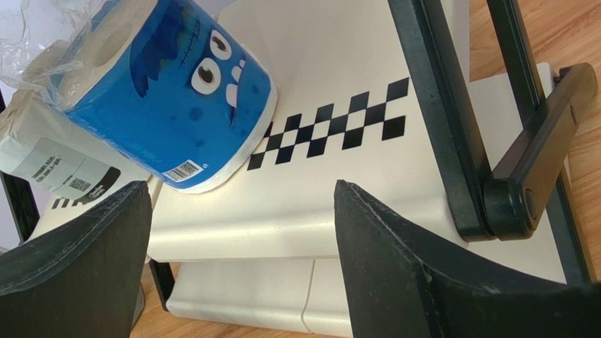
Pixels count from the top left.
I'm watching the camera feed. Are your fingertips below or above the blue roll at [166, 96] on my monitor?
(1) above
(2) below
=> 2
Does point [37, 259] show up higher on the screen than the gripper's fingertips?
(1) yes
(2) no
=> 2
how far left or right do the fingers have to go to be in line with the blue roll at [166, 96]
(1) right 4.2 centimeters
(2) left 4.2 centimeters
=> 2
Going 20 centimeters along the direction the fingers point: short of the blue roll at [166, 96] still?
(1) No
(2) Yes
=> 1
